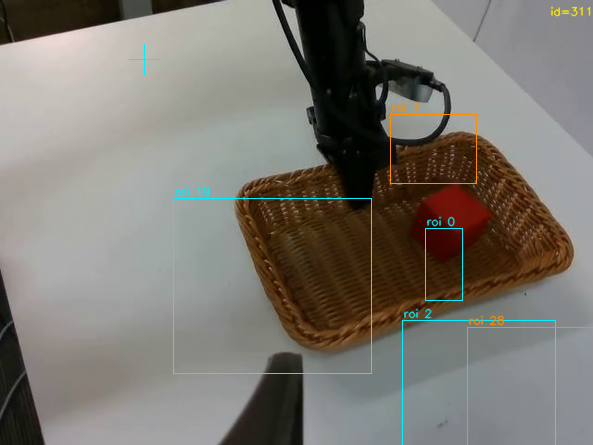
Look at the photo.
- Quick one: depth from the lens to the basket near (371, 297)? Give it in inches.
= 22.3
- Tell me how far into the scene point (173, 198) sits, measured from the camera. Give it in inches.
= 24.2
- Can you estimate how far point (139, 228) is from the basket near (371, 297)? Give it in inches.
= 9.8
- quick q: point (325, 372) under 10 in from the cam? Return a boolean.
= False
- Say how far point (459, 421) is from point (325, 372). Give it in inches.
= 4.9
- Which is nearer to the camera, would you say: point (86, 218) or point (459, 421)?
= point (459, 421)
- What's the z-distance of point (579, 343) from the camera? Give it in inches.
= 22.2
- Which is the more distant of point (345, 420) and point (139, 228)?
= point (139, 228)
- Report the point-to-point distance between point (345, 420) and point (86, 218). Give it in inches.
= 13.0
